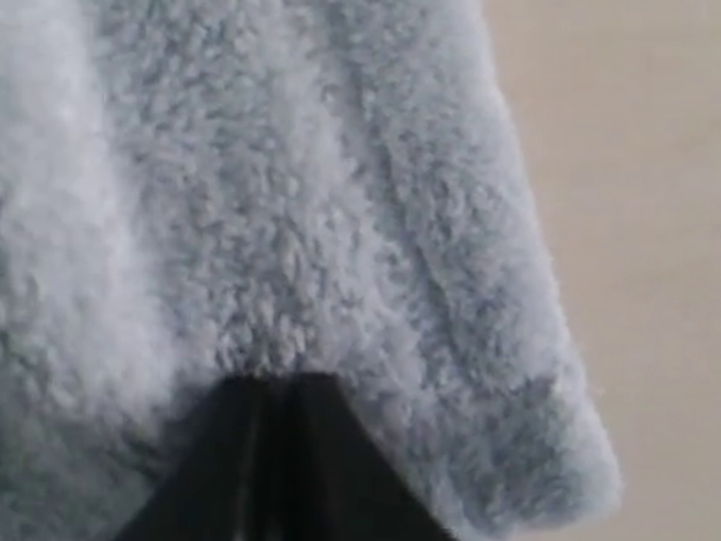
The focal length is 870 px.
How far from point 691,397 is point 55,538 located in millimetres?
95

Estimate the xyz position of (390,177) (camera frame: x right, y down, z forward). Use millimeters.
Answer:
(4, -12, 112)

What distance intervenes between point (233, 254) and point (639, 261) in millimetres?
60

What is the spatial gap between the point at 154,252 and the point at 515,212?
0.156 ft

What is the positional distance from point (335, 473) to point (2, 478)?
0.042 meters

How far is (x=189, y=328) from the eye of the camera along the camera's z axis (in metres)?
0.110

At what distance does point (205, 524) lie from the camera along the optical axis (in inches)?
3.17

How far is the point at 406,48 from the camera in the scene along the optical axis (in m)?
0.107

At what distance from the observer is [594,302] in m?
0.130

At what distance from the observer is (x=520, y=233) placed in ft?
0.388

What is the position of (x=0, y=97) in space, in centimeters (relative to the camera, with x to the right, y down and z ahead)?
(-3.9, -1.9, 9.1)

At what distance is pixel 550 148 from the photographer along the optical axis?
4.71 inches

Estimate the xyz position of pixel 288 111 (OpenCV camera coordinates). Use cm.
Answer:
(-0.9, -1.9, 10.5)

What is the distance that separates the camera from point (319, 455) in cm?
9.5

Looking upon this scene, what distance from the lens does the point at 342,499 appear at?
0.283 feet

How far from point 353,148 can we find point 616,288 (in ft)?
0.151

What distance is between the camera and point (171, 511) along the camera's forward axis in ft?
0.270

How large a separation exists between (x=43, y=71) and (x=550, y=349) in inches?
2.99
